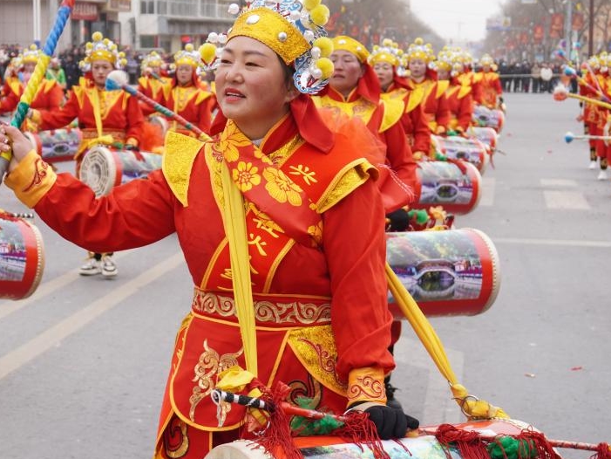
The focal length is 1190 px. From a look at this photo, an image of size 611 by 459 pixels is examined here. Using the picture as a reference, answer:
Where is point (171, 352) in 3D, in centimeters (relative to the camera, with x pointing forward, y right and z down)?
(755, -86, 79)

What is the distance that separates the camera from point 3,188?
17.0m

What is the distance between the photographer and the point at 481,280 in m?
5.97

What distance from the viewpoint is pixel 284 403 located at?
2.84 m

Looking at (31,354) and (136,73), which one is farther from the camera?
(136,73)

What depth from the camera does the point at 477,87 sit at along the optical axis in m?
23.7

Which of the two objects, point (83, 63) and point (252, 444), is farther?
point (83, 63)

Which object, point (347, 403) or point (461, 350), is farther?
point (461, 350)

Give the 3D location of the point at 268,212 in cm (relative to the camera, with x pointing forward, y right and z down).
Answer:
(318, -10, -5)

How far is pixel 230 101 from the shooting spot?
10.6 feet

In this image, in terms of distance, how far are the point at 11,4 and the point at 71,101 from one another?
148 ft

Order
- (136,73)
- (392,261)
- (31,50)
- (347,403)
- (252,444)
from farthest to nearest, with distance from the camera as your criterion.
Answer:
(136,73) → (31,50) → (392,261) → (347,403) → (252,444)

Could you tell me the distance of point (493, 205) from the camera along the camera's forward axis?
16.0 meters

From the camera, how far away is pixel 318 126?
10.9 ft

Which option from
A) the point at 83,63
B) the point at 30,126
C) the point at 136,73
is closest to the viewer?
the point at 83,63

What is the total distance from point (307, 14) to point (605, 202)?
13.8 metres

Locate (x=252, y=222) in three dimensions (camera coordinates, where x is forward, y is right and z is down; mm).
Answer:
(3222, -145, -18)

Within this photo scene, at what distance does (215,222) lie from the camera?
326 cm

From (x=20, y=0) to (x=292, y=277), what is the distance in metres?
53.3

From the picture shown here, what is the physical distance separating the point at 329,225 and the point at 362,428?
0.58 m

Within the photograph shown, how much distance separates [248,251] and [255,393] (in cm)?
48

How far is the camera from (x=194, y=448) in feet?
10.7

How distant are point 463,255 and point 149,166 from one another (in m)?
5.86
